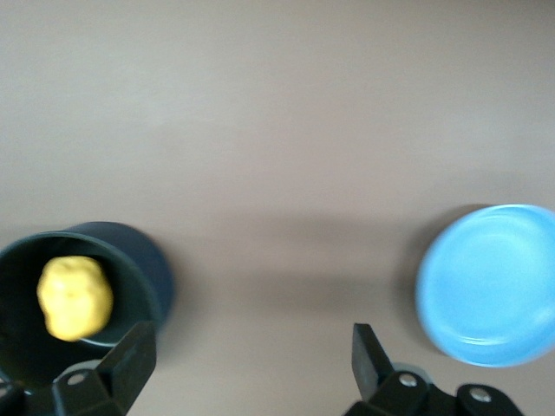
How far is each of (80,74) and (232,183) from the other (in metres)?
0.201

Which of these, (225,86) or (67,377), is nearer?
(67,377)

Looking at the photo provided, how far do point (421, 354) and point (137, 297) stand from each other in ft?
1.168

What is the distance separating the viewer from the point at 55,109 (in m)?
0.363

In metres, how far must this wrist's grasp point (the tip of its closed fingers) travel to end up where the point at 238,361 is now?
0.285

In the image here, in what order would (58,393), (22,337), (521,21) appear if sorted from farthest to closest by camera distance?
(521,21), (22,337), (58,393)

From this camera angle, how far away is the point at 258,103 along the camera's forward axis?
372 mm

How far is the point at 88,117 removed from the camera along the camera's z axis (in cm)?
36.6

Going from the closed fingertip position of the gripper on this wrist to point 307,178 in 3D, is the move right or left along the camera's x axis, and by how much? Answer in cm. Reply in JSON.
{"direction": "right", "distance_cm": 4.3}

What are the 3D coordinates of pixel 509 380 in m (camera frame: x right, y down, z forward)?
(0.297, 0.221, 0.430)

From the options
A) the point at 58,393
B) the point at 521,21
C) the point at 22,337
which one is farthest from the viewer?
the point at 521,21

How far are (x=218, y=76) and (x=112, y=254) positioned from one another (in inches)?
9.17

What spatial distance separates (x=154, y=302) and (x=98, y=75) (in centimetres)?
25.0

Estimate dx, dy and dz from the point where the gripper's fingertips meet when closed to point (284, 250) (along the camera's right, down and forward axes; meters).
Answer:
(0.016, -0.011, 0.233)

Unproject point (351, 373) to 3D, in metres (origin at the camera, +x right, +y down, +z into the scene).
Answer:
(0.091, 0.208, 0.421)

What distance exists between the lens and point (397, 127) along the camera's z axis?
38.2 cm

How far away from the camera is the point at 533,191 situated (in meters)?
0.397

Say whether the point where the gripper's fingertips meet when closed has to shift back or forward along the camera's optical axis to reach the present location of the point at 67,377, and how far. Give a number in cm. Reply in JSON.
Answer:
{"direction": "back", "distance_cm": 5.8}

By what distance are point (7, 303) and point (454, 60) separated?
0.543 m

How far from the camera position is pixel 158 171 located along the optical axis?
0.377 m

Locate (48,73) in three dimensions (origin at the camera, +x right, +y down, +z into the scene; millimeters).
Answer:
(-249, -147, 358)

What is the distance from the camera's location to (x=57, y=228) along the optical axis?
0.381m

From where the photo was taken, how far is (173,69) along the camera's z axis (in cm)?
36.4

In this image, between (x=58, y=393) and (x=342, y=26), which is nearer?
(x=58, y=393)

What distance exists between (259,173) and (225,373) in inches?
9.92

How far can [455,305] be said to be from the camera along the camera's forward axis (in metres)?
0.402

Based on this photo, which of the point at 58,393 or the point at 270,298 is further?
the point at 270,298
